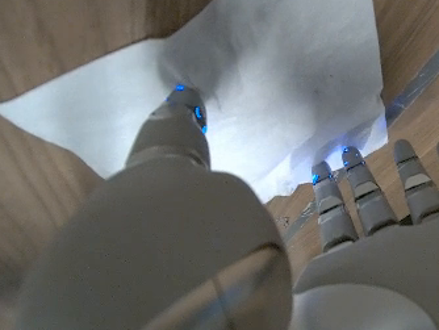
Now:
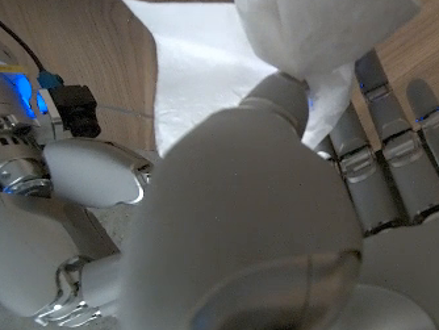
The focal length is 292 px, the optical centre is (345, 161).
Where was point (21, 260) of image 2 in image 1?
out of view
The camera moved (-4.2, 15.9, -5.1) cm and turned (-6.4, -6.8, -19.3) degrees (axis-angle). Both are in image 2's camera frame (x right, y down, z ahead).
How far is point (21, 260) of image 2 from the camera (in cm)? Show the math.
Match in image 1: out of view, so can't triangulate
Depth by eye ≈ 15.7 cm
